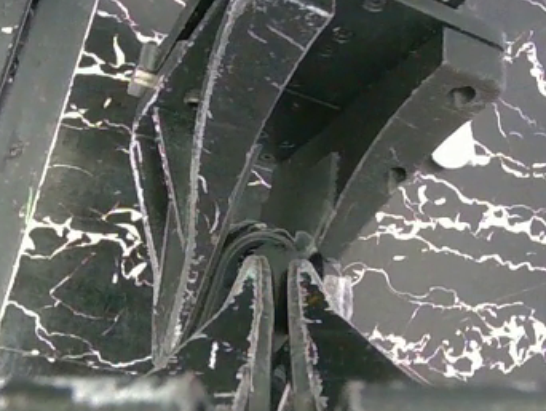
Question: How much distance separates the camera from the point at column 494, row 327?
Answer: Around 56.6 centimetres.

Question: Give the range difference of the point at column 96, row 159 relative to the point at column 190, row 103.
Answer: Around 25.3 centimetres.

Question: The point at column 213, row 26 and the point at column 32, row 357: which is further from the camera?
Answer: The point at column 32, row 357.

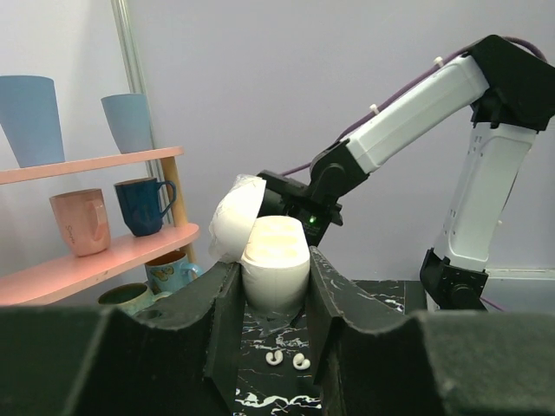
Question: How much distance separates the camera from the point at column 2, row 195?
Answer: Around 63.6 centimetres.

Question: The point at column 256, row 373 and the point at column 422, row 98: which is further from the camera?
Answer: The point at column 256, row 373.

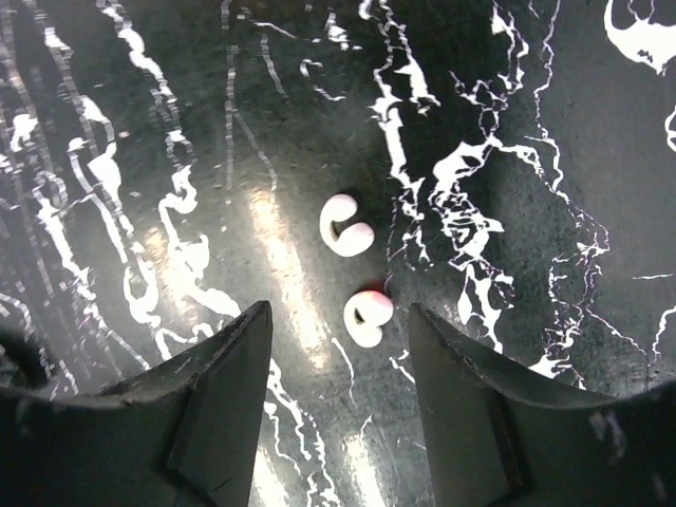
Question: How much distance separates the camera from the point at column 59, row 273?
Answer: Around 23.5 centimetres.

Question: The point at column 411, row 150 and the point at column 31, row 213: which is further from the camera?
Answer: The point at column 31, row 213.

